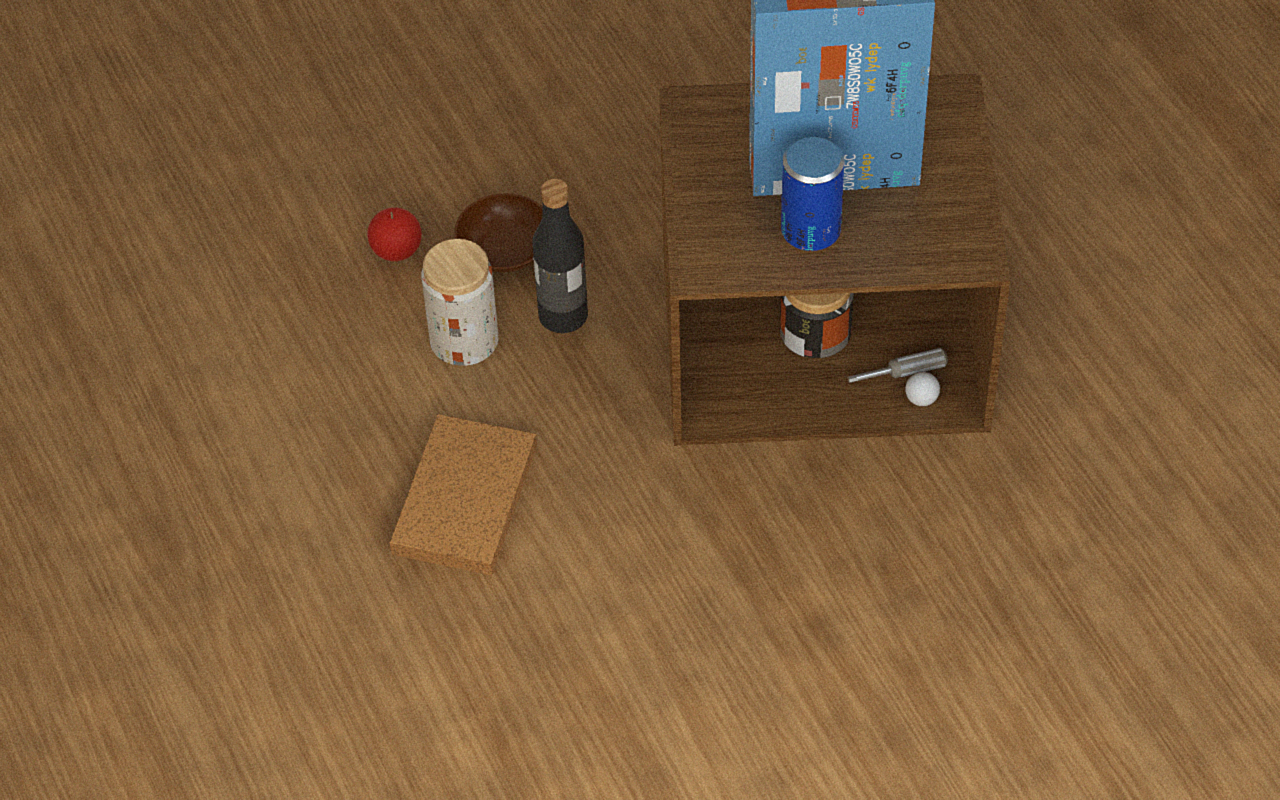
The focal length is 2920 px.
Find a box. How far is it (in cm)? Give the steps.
Position in the image: (464, 494)
Edges: (414, 477), (513, 511)
Apparent size = sqrt((513 - 414)^2 + (511 - 477)^2) = 105 px
Physical size ≈ 12.4 cm
Depth = focal length * physical size / apparent size = 2920 * 12.4 / 105 = 344.8 cm
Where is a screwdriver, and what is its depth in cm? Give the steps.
Position in the image: (908, 365)
Edges: (848, 380), (946, 356)
Apparent size = sqrt((946 - 848)^2 + (380 - 356)^2) = 101 px
Physical size ≈ 11.9 cm
Depth = focal length * physical size / apparent size = 2920 * 11.9 / 101 = 344.0 cm
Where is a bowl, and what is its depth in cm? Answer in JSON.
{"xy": [502, 229], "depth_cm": 359.5}
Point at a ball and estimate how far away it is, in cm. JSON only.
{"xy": [922, 389], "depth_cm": 338.5}
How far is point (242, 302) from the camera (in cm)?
354.1
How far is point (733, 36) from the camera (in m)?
3.784
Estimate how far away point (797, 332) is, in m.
3.424
